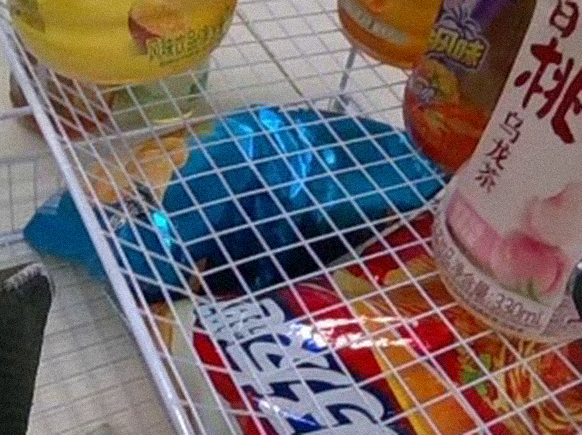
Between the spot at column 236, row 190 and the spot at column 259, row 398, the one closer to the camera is the spot at column 259, row 398.
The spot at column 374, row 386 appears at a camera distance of 28.5 cm.
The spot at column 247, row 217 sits 32.9 cm from the camera.
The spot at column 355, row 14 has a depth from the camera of 32.4 cm.
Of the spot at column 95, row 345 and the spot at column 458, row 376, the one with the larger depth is the spot at column 95, row 345.
